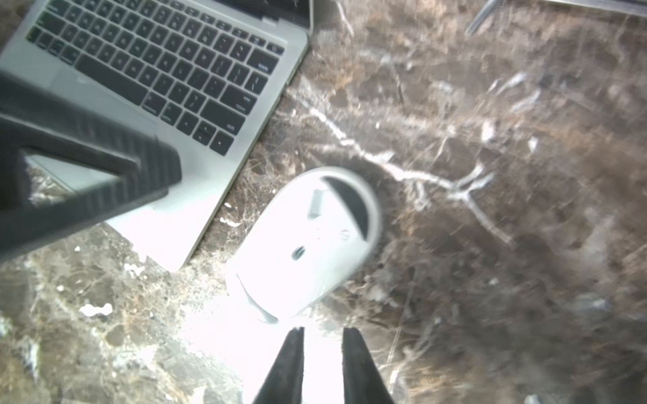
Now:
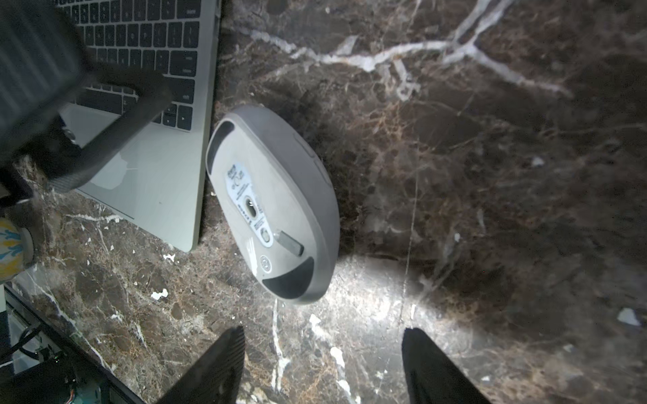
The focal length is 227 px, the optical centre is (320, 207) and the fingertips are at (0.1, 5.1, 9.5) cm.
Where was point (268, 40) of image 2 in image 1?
[324, 121]
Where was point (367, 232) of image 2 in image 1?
[369, 299]
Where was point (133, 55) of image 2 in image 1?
[181, 66]
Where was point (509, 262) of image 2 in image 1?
[468, 348]
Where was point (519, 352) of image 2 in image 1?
out of view
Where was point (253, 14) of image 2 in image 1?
[317, 97]
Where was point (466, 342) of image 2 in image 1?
out of view
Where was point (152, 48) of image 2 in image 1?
[207, 71]
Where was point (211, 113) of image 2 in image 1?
[250, 150]
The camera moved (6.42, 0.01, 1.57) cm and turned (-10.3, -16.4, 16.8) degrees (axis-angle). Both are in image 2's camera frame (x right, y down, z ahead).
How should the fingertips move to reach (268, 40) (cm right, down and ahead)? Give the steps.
Same point in image 1: (324, 121)
Lens distortion: small
Without the rotation = (324, 121) rotated by (10.3, 16.4, -16.8) degrees = (358, 60)
Shift in x = 358 - 268 = 90 px
Pixels from centre = 358 - 320 = 38 px
Depth = (focal length * move right - pixels from centre * move ahead) / shift = (227 * 6.42 - 38 * 1.57) / 90 = (1457.34 - 59.66) / 90 = 1397.68 / 90 = 15.5 cm
Right of the camera ~ -3.5 cm
Down from the camera ~ -10.7 cm
Offset = (right, down, depth) - fingertips = (-3.5, -10.7, 15.5) - (0.1, 5.1, 9.5) = (-3.6, -15.8, 6.0) cm
Between the fingers? no
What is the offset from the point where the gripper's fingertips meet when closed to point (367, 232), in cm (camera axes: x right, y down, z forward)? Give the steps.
Same point in image 1: (369, 299)
Lens distortion: small
Without the rotation = (369, 299) rotated by (10.3, 16.4, -16.8) degrees = (460, 234)
Shift in x = 460 - 367 = 93 px
Pixels from centre = 460 - 320 = 140 px
Depth = (focal length * move right - pixels from centre * move ahead) / shift = (227 * 6.42 - 140 * 1.57) / 93 = (1457.34 - 219.8) / 93 = 1237.54 / 93 = 13.3 cm
Right of the camera = (x - centre x) * depth / focal length = (367 - 320) * 13.3 / 227 = 2.8 cm
Down from the camera = (y - centre y) * depth / focal length = (232 - 207) * 13.3 / 227 = 1.5 cm
Offset = (right, down, depth) - fingertips = (2.8, 1.5, 13.3) - (0.1, 5.1, 9.5) = (2.7, -3.6, 3.8) cm
Between the fingers? no
